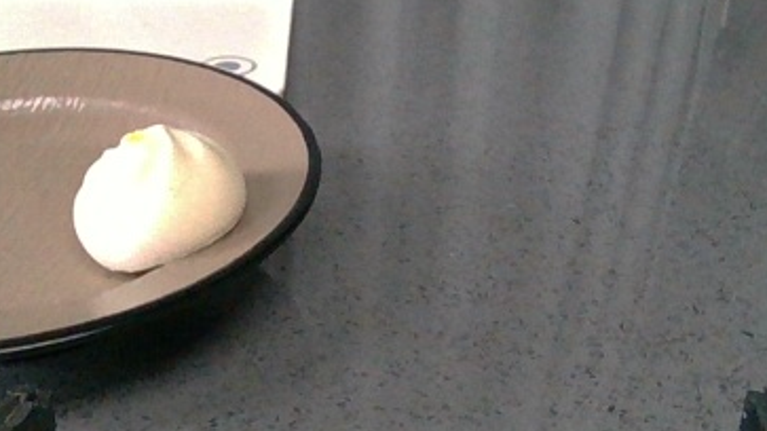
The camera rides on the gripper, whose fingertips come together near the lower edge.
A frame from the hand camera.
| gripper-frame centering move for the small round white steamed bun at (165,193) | 5.4 cm left, then 5.1 cm down |
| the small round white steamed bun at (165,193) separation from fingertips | 16.9 cm |
